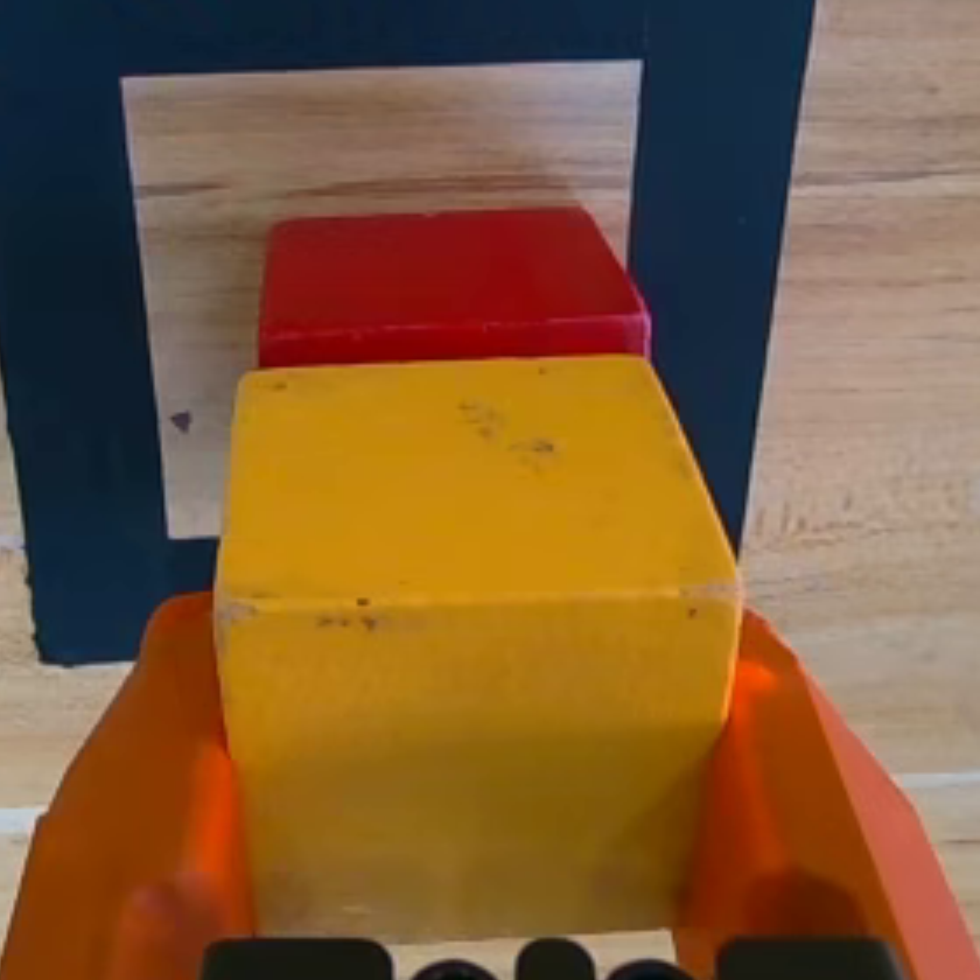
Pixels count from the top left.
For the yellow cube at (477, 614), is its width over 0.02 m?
Yes.
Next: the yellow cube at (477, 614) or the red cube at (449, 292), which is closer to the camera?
The yellow cube.
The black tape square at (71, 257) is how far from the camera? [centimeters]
17.2 cm.
